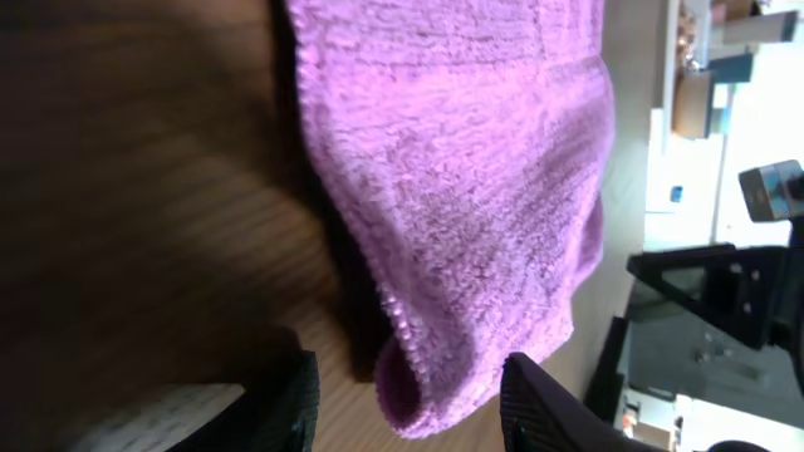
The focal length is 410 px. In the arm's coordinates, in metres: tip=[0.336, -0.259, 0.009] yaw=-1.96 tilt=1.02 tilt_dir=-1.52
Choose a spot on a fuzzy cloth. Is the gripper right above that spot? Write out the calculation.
Fuzzy cloth: at (456, 96)
Spot straight below the gripper: (337, 351)
Gap right in the image ~ 0.054 m
Gap up in the image ~ 0.075 m
Image right, in the arm's axes = (cos(yaw), sin(yaw)) = (cos(-1.96), sin(-1.96)) = (-0.379, -0.925)
Image up, in the arm's axes = (-sin(yaw), cos(yaw)) = (0.925, -0.379)
Move = gap right * image right + gap up * image up = 0.054 * (-0.379, -0.925) + 0.075 * (0.925, -0.379) = (0.049, -0.078) m
Target = tip + move = (0.336, -0.259) + (0.049, -0.078) = (0.385, -0.337) m
Length of the move = sqrt(0.049**2 + (-0.078)**2) = 0.092 m
Lined up (within 0.02 m)? 0.092 >= 0.02, so no
